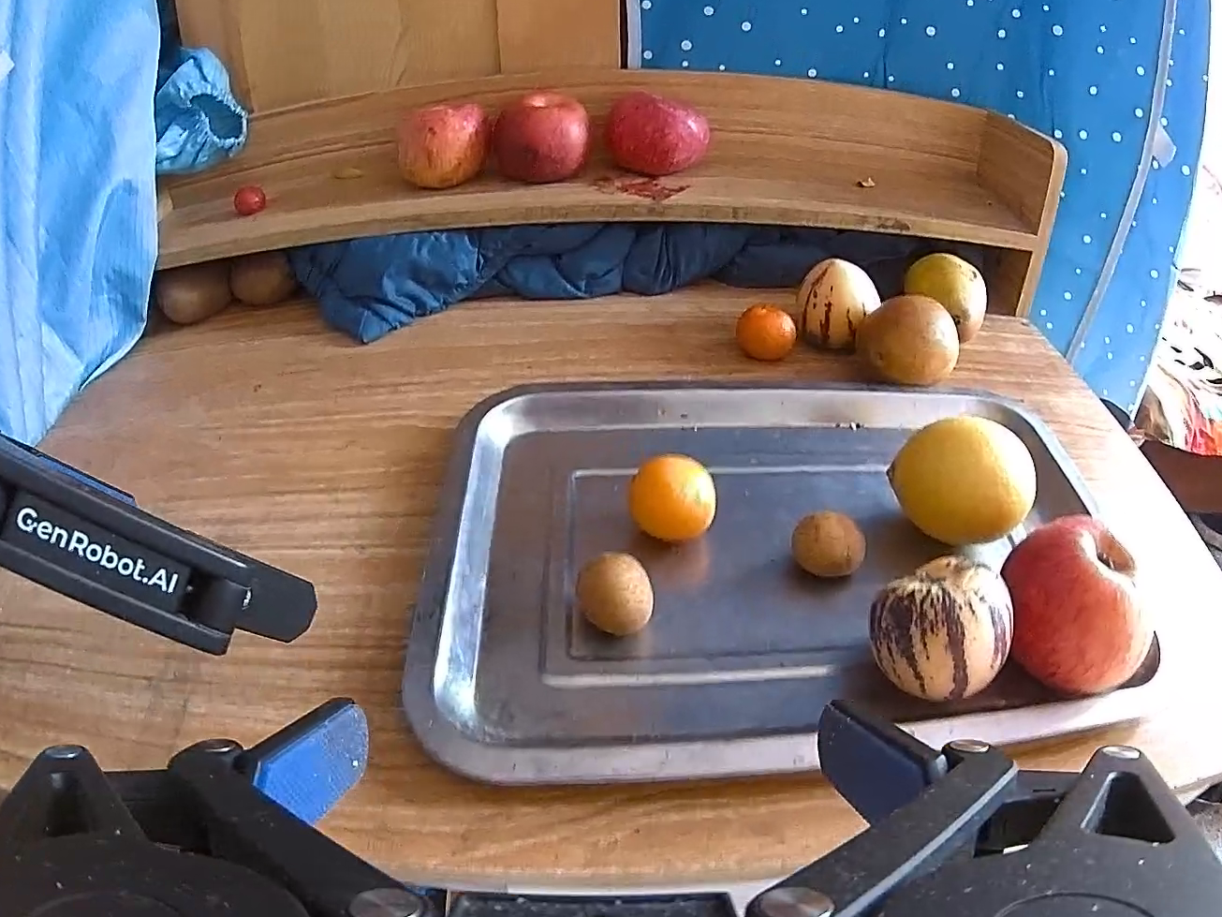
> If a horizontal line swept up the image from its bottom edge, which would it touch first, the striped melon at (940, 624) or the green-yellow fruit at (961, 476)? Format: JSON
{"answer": "the striped melon"}
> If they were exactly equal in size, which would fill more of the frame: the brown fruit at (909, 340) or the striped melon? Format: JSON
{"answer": "the striped melon"}
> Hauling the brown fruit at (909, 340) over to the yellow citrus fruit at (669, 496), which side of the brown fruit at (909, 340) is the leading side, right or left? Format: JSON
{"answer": "left"}
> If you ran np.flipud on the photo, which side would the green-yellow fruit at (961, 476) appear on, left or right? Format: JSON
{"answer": "right"}
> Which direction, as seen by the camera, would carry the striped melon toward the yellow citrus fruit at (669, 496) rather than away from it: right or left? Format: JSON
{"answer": "left"}
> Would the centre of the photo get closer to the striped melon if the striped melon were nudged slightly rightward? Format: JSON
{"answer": "no"}
